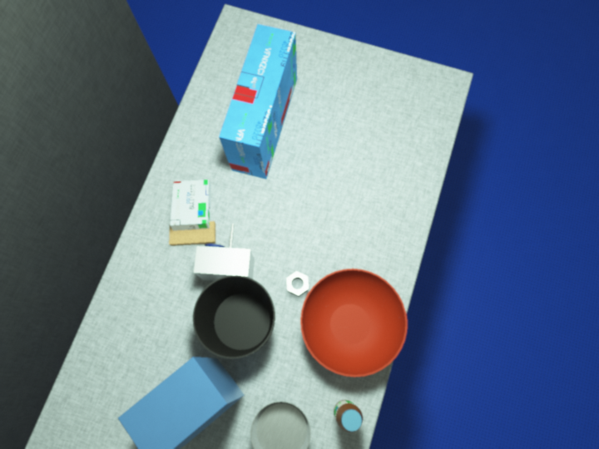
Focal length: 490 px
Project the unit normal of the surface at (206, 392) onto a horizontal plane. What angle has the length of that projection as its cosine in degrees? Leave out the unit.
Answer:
90
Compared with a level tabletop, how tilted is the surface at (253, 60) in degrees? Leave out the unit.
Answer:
0
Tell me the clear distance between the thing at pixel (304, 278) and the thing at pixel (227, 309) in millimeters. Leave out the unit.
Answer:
43
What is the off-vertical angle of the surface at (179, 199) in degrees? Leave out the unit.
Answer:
79
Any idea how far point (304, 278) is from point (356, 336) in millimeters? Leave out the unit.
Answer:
141
